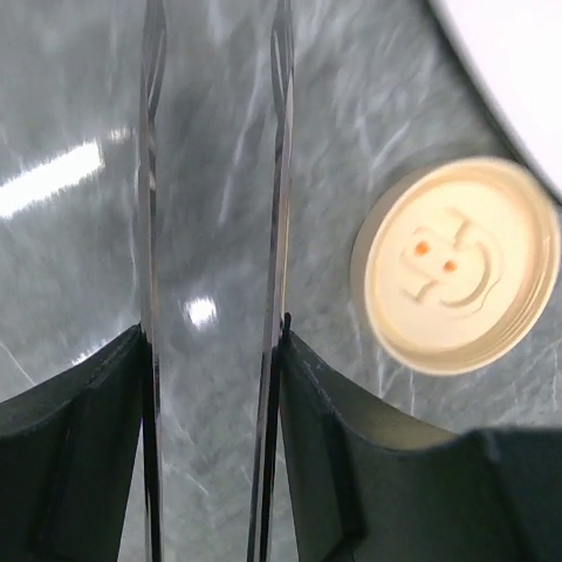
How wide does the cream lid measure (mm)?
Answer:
Approximately 115 millimeters.
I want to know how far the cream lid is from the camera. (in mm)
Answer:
Approximately 250 millimeters.
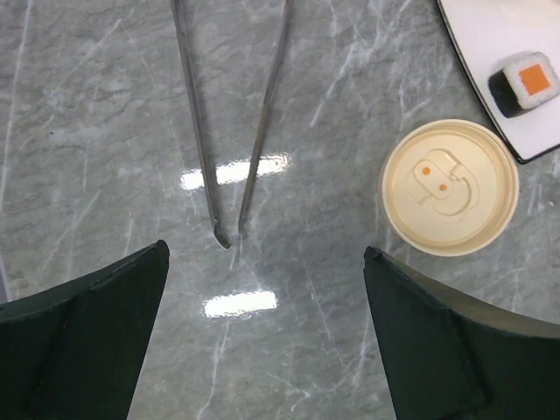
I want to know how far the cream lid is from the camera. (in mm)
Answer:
Approximately 303 millimeters.
